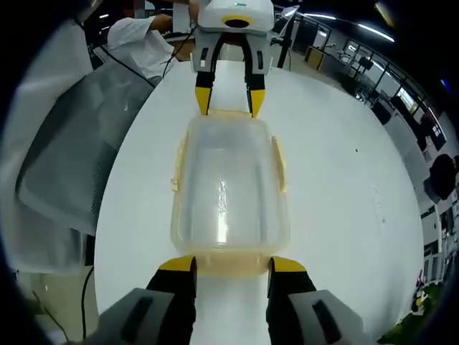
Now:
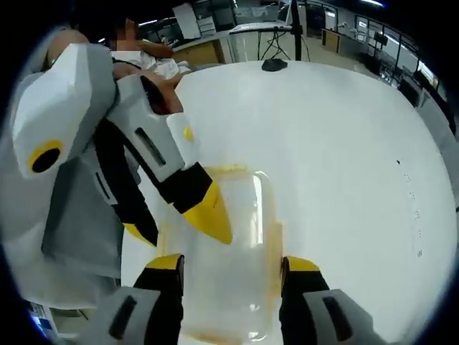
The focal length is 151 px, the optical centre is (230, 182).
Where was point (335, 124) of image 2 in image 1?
[305, 115]
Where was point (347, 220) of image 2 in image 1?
[317, 177]
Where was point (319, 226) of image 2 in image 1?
[295, 177]
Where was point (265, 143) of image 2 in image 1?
hidden
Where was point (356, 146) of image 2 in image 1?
[321, 132]
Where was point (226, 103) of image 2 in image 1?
[218, 87]
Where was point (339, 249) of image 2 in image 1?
[314, 197]
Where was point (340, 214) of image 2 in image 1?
[310, 172]
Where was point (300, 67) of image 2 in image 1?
[281, 73]
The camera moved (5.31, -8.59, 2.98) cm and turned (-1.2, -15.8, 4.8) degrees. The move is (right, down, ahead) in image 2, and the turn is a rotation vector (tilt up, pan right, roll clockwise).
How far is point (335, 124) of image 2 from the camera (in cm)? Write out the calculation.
Same point in image 1: (305, 115)
Lens distortion: too large to triangulate
Depth by eye ≈ 24.4 cm
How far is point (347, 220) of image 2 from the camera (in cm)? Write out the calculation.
Same point in image 1: (317, 177)
Lens distortion: too large to triangulate
Depth by eye ≈ 16.8 cm
